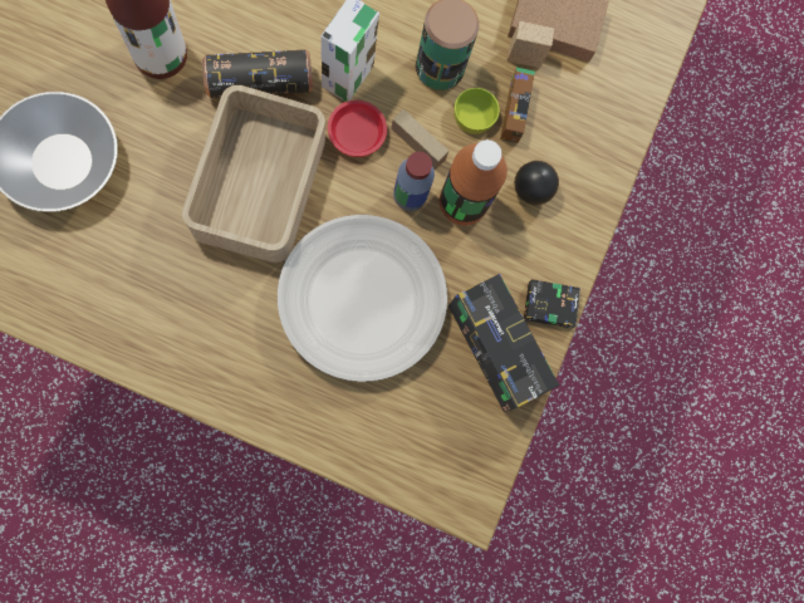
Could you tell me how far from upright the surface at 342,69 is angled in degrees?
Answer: 0
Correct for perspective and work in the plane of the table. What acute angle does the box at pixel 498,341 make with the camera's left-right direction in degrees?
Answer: 63
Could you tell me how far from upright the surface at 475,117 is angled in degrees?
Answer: 90
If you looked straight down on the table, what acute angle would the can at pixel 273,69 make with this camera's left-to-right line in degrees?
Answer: 6
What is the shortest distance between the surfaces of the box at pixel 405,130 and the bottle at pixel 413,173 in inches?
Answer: 1
